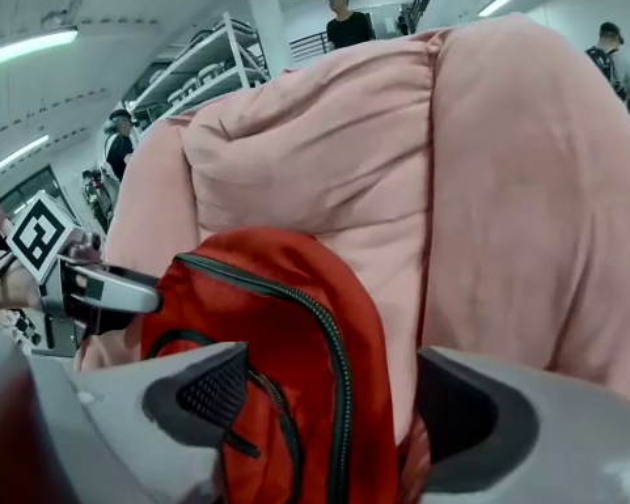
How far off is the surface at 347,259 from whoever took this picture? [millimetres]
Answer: 214 millimetres.
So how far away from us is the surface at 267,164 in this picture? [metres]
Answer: 0.209 metres.
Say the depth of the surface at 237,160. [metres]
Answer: 0.225 metres.
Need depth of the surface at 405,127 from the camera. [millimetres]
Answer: 162 millimetres.
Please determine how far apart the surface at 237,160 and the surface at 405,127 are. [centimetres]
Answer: 19.3 centimetres.
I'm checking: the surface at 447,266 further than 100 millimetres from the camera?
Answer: Yes.
